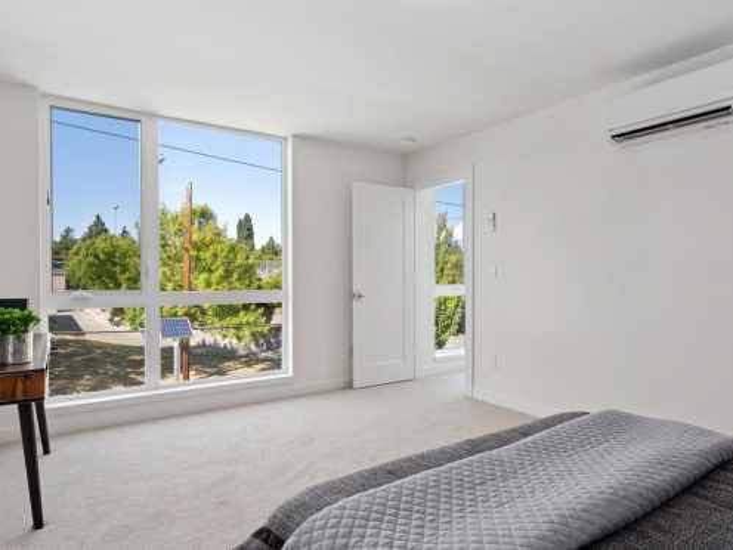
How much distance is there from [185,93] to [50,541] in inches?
112

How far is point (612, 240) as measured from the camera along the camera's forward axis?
347 centimetres

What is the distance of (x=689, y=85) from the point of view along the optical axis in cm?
287

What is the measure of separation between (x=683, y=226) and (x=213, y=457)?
3227mm

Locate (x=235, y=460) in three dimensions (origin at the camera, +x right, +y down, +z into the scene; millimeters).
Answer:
(-791, 1119, 2912)

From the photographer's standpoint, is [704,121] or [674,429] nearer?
[674,429]

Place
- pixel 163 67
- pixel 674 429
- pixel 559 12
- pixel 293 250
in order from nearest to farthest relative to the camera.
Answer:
pixel 674 429, pixel 559 12, pixel 163 67, pixel 293 250

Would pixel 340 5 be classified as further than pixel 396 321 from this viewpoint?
No

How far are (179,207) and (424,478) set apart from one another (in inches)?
139

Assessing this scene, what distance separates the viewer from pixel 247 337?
4.43m

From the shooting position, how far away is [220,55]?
9.48ft

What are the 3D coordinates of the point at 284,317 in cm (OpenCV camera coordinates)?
(-79, 40, 463)

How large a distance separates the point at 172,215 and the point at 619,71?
136 inches

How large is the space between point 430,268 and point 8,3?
4.23 m

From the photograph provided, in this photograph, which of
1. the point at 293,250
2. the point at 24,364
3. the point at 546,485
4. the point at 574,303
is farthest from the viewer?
the point at 293,250

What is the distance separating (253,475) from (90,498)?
2.66 ft

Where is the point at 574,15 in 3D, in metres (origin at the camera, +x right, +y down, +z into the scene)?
(1.06, -1.33, 2.54)

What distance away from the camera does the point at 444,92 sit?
355cm

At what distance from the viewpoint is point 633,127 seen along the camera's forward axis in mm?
3150

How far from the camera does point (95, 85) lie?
3.27 m

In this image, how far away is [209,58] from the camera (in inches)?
115

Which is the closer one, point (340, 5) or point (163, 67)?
point (340, 5)

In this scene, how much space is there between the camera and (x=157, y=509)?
2297mm
